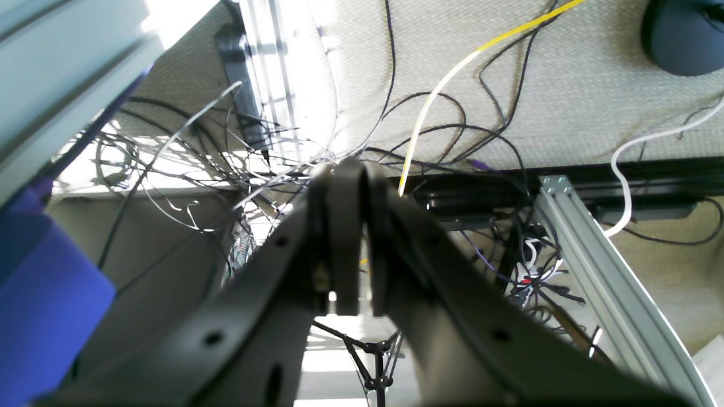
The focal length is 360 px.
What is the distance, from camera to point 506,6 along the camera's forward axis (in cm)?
57.3

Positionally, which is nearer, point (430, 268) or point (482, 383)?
point (482, 383)

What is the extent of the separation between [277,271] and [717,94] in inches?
37.33

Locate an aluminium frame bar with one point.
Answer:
(596,285)

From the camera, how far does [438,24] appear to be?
1.932 feet

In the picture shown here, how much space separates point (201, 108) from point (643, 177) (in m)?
0.909

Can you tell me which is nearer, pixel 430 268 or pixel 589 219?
pixel 430 268

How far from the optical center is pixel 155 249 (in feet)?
2.433

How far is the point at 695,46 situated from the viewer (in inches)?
23.24

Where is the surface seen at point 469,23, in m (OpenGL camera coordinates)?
(0.174, 0.291, -0.589)

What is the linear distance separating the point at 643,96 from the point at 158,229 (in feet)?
3.305

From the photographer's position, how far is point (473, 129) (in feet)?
2.394

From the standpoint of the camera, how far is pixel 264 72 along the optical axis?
58.0 centimetres

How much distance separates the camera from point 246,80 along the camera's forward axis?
1.902ft

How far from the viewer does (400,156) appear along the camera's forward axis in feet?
2.527

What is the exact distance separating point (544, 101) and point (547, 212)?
0.230 metres

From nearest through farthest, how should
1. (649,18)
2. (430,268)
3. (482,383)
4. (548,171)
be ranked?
1. (482,383)
2. (430,268)
3. (649,18)
4. (548,171)

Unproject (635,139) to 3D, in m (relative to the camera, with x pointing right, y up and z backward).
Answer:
(0.563, 0.131, -0.748)
